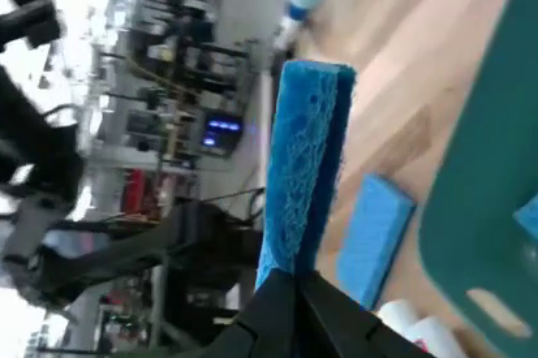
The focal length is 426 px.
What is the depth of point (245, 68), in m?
5.141
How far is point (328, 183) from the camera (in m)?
0.097
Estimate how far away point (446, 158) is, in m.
0.205
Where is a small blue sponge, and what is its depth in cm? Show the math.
Position in the image: (302, 160)
Endpoints: (267, 172), (333, 182)
Size in the image = √((333 − 267)² + (182 − 172)²) = 67 px
Actual size ≈ 1.5 cm
Depth = focal length × actual size / size in the image = 426 × 1.5 / 67 = 9.5 cm
